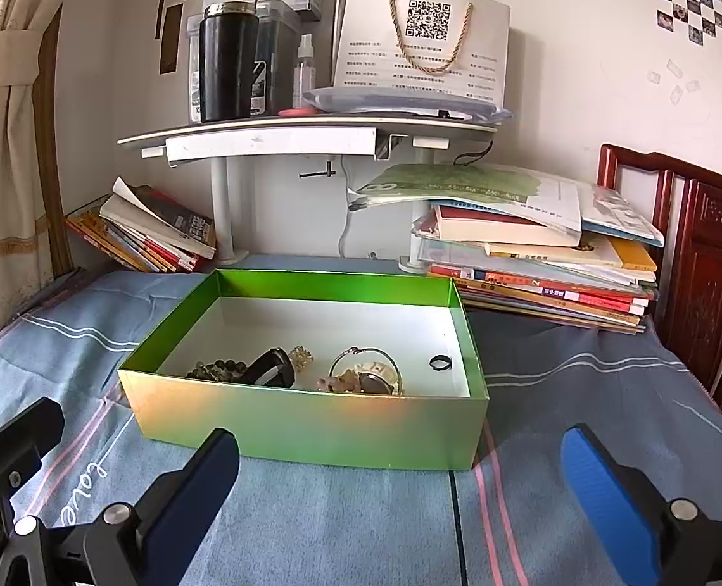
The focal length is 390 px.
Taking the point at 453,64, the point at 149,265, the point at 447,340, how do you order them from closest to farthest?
1. the point at 447,340
2. the point at 453,64
3. the point at 149,265

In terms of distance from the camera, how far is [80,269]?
60.7 cm

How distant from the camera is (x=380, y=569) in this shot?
19.4 centimetres

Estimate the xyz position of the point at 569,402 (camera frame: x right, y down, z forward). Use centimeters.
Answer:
(19.6, 10.3, 32.2)

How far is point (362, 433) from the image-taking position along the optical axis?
0.25 metres

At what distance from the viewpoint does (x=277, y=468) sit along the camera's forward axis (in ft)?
0.89

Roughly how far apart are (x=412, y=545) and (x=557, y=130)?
667mm

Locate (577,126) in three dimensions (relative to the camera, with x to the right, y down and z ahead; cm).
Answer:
(37.8, -30.9, 57.6)

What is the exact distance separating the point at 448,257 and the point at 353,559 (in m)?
0.34

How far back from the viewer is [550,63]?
539mm

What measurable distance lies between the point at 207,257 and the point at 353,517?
1.648 ft

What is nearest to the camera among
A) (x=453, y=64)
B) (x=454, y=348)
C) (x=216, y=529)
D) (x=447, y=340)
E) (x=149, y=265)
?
(x=216, y=529)

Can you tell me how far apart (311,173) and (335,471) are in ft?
1.63

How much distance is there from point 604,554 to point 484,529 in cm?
8.9

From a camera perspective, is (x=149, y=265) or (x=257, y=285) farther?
(x=149, y=265)

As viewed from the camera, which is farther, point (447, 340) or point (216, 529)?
point (447, 340)

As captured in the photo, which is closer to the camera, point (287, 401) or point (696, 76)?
point (287, 401)

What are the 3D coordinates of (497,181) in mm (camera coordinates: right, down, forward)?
(167, -142, 452)

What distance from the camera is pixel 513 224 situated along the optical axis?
410 mm

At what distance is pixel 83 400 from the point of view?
0.32m

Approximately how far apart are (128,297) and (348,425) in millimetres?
472

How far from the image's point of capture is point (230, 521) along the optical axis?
0.734ft

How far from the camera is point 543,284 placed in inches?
16.99
